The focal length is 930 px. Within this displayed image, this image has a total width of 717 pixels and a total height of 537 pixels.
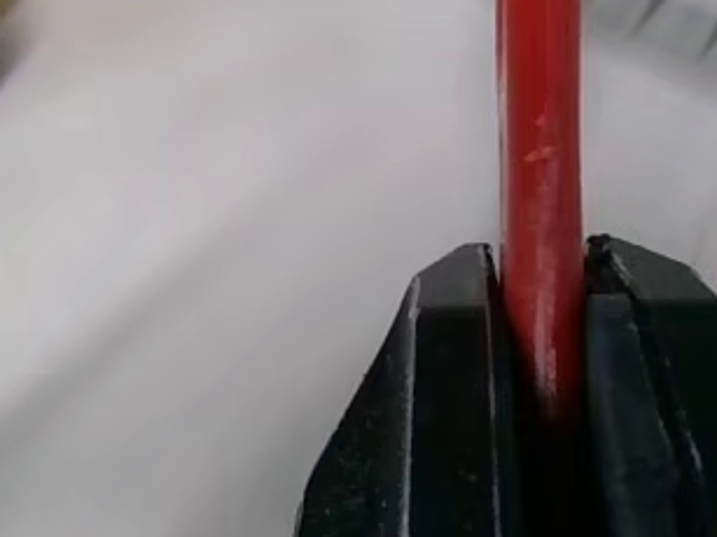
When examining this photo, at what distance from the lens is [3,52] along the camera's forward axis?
0.168m

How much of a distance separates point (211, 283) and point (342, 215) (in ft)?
0.070

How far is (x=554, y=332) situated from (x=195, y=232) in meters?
0.077

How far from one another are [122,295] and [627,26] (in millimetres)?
95

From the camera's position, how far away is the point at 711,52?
15.2 centimetres

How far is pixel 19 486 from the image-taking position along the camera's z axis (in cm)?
12.3

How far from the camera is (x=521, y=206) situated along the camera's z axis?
0.078 meters

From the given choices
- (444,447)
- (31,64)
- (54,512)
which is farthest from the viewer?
(31,64)

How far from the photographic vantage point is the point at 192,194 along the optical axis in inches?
5.72

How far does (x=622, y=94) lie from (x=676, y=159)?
16 mm

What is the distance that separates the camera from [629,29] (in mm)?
157

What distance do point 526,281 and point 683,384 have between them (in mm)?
16

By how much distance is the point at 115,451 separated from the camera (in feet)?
0.405

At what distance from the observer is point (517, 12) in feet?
0.256

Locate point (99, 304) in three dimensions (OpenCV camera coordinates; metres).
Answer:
(-0.037, 0.005, 0.137)

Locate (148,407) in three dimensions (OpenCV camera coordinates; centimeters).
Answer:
(-2.7, 1.8, 12.6)

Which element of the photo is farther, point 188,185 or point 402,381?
point 188,185

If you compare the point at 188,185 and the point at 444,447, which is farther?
the point at 188,185

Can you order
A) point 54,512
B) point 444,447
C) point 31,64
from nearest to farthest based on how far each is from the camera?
point 444,447, point 54,512, point 31,64

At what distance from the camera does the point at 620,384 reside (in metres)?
0.069

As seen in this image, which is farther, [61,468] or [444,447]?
[61,468]

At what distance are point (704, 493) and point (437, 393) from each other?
0.064 feet

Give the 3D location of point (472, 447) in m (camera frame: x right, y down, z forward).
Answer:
(0.008, 0.012, 0.065)
